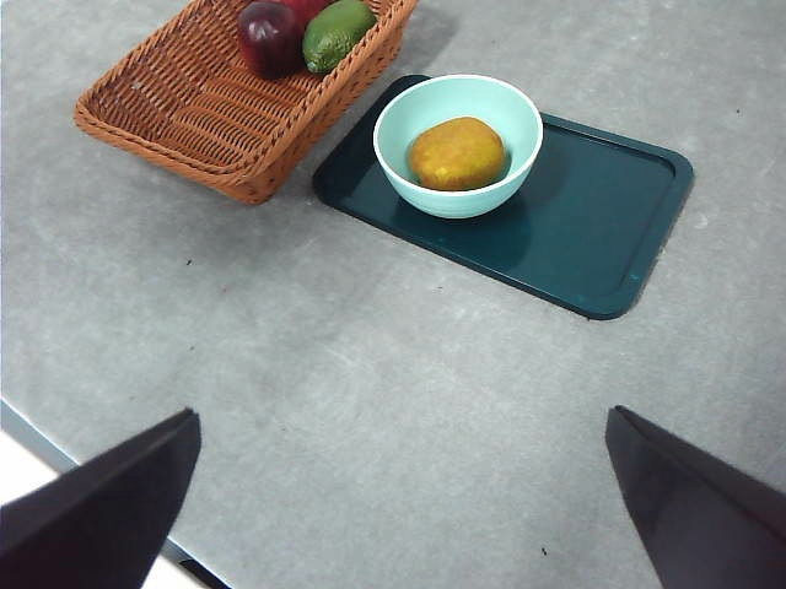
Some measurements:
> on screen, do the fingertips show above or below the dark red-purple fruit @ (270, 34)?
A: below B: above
A: below
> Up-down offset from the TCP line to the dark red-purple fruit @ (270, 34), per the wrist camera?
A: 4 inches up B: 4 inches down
A: 4 inches up
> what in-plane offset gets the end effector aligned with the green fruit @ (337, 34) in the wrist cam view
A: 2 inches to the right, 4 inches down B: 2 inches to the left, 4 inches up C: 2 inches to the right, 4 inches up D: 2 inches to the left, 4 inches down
B: 2 inches to the left, 4 inches up
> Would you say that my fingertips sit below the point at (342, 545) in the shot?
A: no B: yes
A: no
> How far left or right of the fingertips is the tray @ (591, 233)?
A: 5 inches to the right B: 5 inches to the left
A: 5 inches to the right
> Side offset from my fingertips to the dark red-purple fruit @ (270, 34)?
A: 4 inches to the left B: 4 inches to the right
A: 4 inches to the left
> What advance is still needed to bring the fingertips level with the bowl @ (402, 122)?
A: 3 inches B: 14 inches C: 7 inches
B: 14 inches
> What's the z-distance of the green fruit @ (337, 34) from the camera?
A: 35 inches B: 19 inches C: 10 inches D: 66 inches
B: 19 inches
